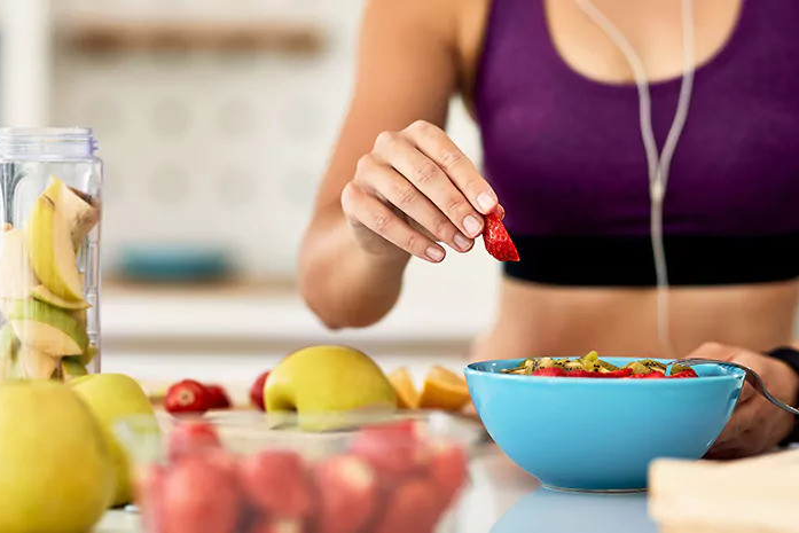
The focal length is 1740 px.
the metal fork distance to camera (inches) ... 41
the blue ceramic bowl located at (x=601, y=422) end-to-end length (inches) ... 5
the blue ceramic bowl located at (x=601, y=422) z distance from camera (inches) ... 39
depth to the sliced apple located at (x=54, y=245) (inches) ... 42
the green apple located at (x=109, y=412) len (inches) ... 3
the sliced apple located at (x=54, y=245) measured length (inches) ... 3
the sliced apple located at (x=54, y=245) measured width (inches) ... 1
